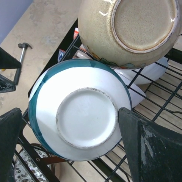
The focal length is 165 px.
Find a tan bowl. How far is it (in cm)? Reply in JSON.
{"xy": [130, 30], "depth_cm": 15.3}
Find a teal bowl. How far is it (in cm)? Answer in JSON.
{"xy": [80, 110], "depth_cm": 14.4}
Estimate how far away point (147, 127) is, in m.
0.095
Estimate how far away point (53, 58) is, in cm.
46.1
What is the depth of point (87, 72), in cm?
15.0
